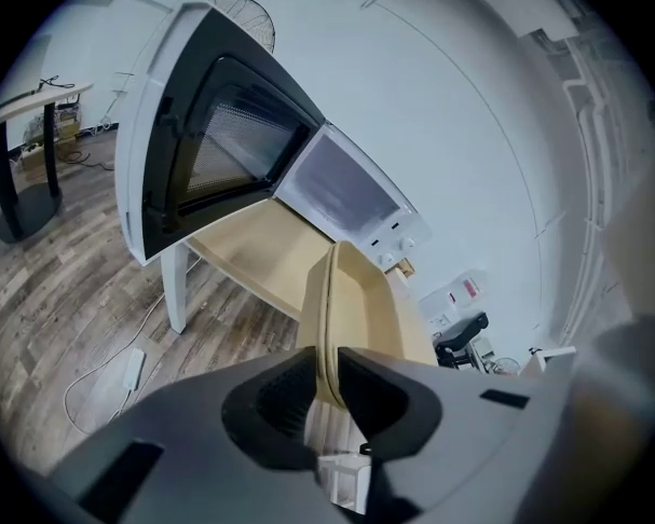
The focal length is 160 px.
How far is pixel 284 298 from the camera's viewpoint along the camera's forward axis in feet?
0.961

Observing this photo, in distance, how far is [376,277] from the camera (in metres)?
0.219

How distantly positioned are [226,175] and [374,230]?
432 mm

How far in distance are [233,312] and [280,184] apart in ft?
2.888

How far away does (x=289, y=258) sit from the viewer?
37.2 cm

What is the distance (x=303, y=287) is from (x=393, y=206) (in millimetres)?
351

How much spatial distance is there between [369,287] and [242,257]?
0.229m

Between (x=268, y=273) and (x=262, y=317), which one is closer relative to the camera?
(x=268, y=273)

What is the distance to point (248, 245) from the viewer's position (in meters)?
0.310

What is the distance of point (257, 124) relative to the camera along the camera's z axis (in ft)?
0.592

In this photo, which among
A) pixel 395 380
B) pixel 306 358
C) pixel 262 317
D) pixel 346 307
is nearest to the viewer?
pixel 395 380

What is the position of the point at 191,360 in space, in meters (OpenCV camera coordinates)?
(-0.694, 0.498, 0.607)

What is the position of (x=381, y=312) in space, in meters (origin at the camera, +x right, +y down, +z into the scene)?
(0.069, 0.064, 0.198)

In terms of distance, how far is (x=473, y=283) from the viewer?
4.559 feet

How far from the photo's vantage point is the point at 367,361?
82mm

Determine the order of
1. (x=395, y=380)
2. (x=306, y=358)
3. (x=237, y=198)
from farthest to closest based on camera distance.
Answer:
(x=237, y=198), (x=306, y=358), (x=395, y=380)

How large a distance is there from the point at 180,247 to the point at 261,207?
0.229m

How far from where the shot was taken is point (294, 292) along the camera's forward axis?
12.48 inches

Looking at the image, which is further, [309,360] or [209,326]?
[209,326]

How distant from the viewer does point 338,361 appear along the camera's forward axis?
102 millimetres

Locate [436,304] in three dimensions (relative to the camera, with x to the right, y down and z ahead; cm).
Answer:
(122.2, 47.4, 159.2)

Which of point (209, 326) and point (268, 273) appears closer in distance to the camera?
point (268, 273)

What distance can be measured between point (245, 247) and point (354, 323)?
24.8cm
